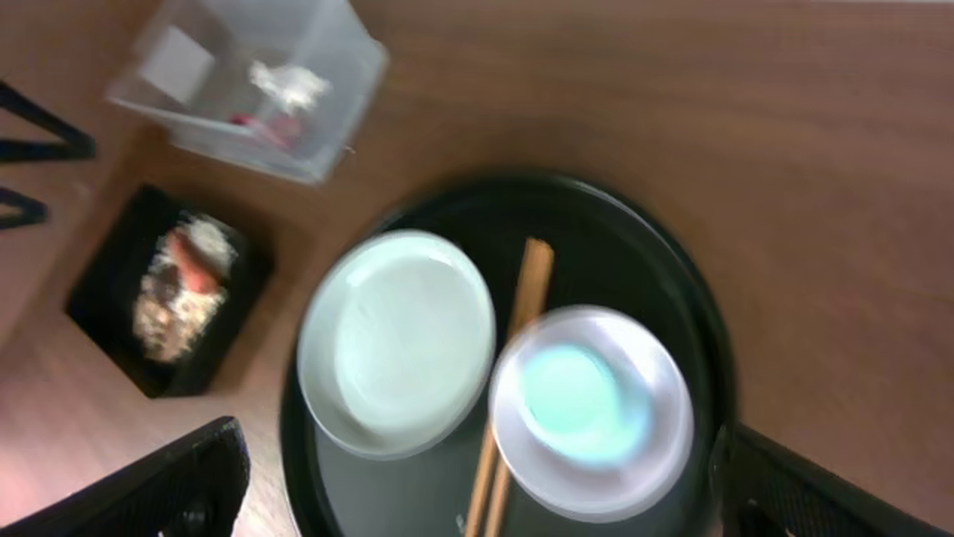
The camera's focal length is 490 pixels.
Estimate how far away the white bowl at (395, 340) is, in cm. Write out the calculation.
True size ≈ 19.1 cm
Edge pixels: (353, 452), (439, 238)
Size in pixels = √((439 − 353)² + (452 − 238)²) = 231 px
Depth = focal length × true size / size in pixels = 490 × 19.1 / 231 = 40.5 cm
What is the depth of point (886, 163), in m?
0.322
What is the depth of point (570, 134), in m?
0.433
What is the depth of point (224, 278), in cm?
54.6
